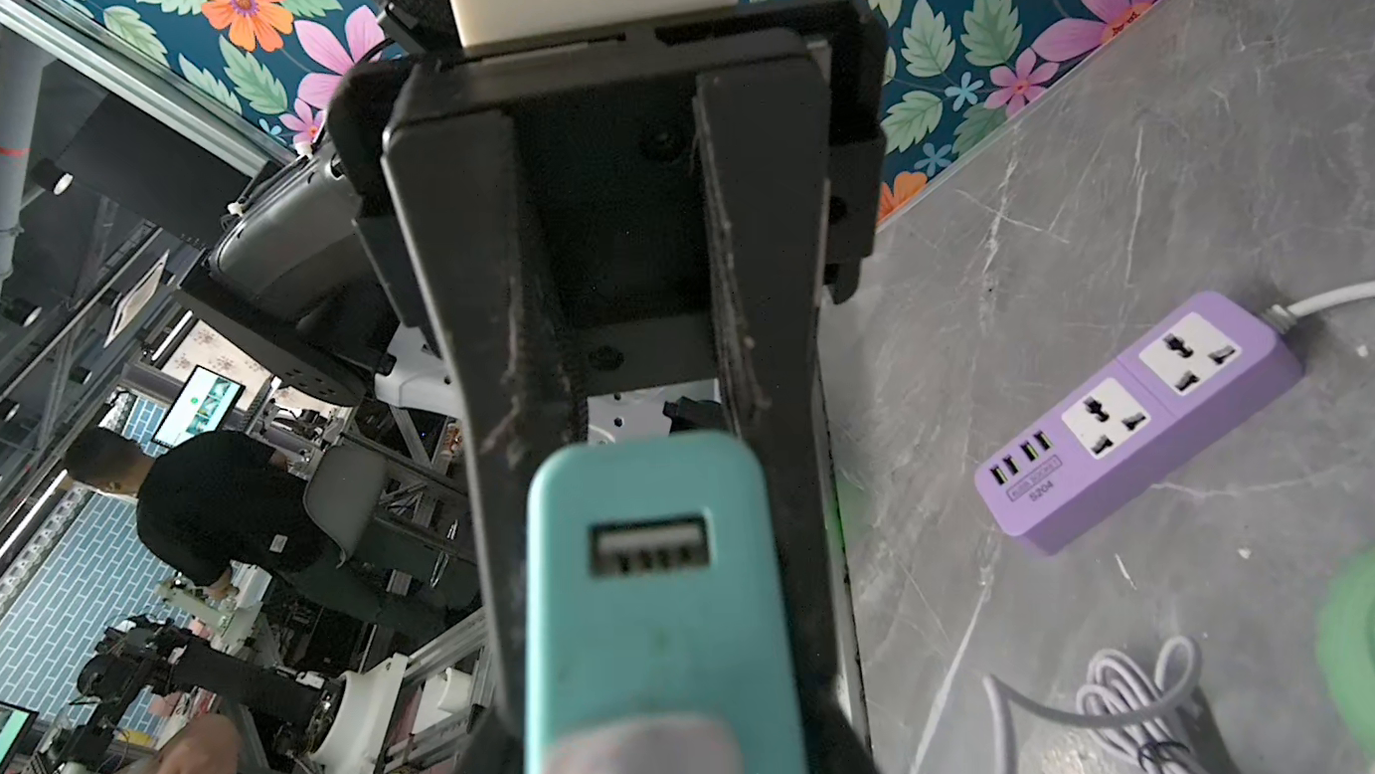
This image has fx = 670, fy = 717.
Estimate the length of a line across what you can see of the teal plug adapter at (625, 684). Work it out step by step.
Physical size ≈ 2.6 cm
Edges: (527, 695), (792, 667)
Size in the image = √((792 - 527)² + (695 - 667)²) = 266 px
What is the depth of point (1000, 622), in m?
0.385
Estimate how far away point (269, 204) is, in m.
0.307
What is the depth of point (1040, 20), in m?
0.588
